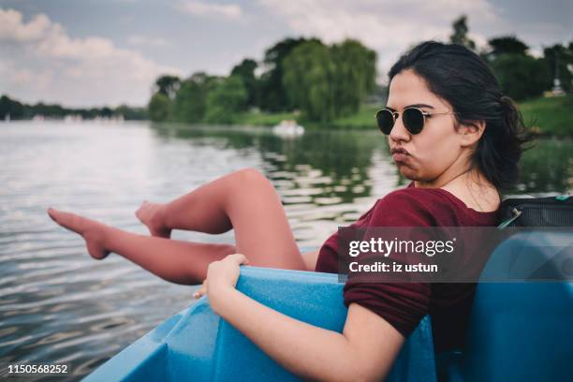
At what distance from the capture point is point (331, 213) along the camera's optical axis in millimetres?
6586

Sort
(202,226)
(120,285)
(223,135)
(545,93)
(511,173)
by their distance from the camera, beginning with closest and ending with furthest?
(511,173) < (202,226) < (120,285) < (223,135) < (545,93)

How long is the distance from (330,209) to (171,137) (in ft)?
89.3

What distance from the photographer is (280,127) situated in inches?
1626

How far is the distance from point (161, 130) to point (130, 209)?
142 ft

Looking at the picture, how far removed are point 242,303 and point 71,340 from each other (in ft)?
6.84

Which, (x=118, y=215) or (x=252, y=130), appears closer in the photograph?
(x=118, y=215)

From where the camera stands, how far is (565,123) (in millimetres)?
32156

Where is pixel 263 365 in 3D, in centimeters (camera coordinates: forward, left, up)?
(122, 6, -44)

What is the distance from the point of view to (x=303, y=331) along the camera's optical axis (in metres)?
1.07

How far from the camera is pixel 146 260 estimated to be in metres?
2.47

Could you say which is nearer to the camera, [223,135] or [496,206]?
[496,206]

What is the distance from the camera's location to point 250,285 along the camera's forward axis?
1240mm

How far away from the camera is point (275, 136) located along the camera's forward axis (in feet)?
112

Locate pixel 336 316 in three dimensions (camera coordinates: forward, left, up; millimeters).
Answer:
(1180, -122, -306)

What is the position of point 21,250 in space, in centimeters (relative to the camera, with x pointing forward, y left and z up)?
(452, 247, -55)

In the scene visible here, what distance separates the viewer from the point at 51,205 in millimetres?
7023

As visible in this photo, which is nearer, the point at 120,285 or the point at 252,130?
the point at 120,285

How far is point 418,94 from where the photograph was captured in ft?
4.51

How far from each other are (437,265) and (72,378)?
6.69 feet

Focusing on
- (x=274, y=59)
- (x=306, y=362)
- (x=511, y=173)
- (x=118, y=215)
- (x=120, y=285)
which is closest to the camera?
(x=306, y=362)

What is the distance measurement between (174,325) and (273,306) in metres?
0.46

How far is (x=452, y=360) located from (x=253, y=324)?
0.75 m
